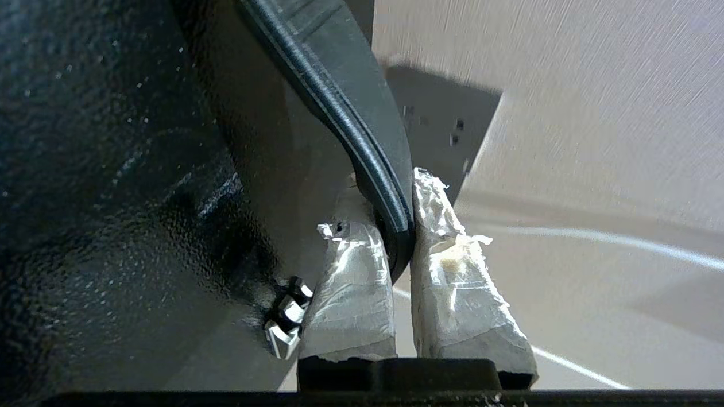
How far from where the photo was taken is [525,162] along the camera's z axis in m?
0.31

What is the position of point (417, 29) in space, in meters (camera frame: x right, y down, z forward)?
(0.039, -0.123, 0.261)

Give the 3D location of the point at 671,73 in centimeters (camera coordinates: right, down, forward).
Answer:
(18.6, -7.8, 22.0)

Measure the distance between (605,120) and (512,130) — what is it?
0.06 metres

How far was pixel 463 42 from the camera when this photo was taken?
25.5cm

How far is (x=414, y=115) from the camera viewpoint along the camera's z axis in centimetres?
31.5

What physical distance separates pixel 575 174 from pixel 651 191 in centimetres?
5.4

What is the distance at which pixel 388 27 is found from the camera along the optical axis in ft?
0.88

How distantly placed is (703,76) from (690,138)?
4.5cm

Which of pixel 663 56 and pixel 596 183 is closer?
pixel 663 56

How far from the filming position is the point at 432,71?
28.0cm

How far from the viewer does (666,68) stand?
8.61 inches

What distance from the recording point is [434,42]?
0.863 ft

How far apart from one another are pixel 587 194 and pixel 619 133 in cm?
6.4

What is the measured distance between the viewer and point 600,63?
23.1 cm

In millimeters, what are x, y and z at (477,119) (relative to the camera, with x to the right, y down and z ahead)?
(92, -67, 295)

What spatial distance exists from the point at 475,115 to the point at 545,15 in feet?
0.28

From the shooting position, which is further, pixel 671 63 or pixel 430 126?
pixel 430 126

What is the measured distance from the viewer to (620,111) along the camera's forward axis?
0.25 metres

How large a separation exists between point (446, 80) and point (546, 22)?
0.08 m
